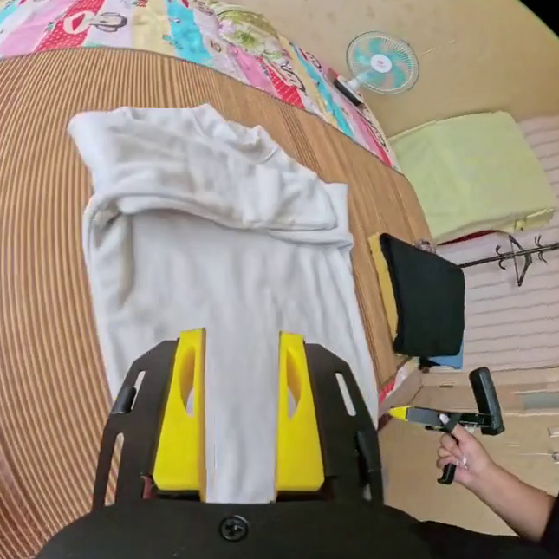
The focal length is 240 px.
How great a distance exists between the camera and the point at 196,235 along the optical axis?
1.124 feet

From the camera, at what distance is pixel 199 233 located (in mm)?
347

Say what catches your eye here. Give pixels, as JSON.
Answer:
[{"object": "white long sleeve", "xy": [216, 252]}, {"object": "black garment", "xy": [424, 295]}]

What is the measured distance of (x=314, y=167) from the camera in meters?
0.630

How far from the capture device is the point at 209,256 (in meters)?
0.344
